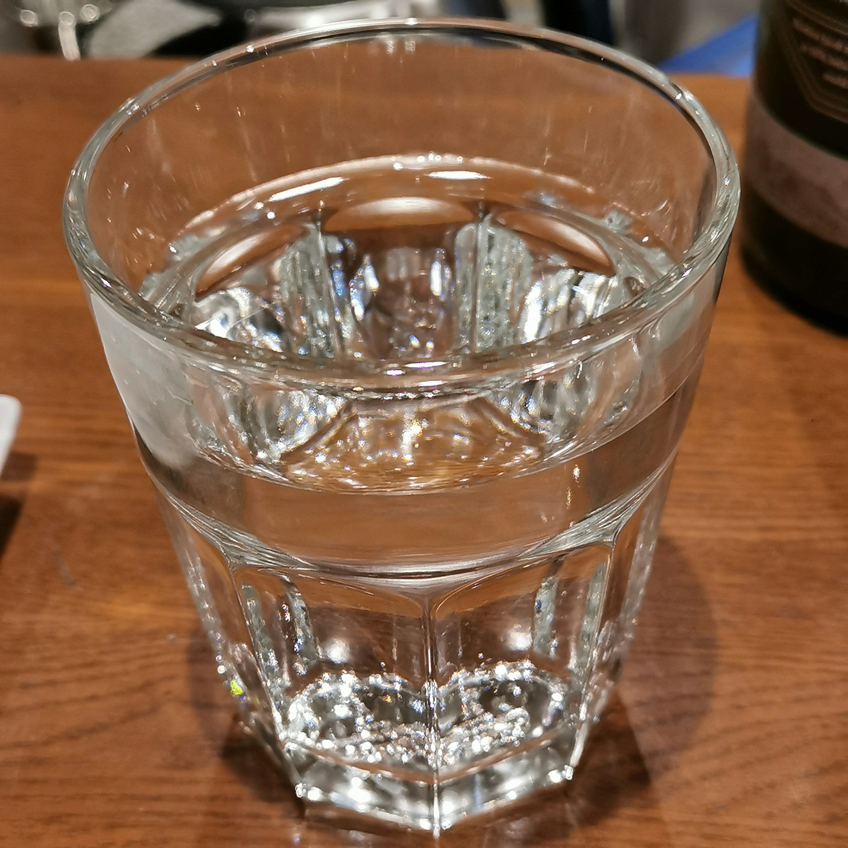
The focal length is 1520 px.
Out of the glass base at (432, 789) and the glass rim at (409, 369), the one further from the camera is the glass base.
Looking through the camera, the point at (525, 596) is about 216 mm away.
How much farther the point at (127, 567) is than the point at (395, 624) from the camera: 43 mm.
The point at (397, 502) sits 195 mm from the camera.
Taking depth into account, the glass rim at (409, 369) and the glass base at (432, 789) are 79 mm apart.
